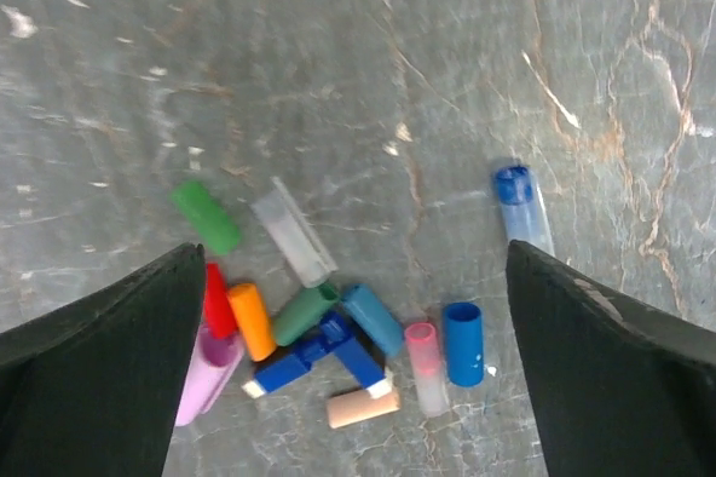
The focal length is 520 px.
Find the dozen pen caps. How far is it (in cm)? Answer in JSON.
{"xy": [253, 320], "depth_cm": 21.2}
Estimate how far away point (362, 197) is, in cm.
20.0
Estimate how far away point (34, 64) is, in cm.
19.1
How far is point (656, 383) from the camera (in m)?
0.074
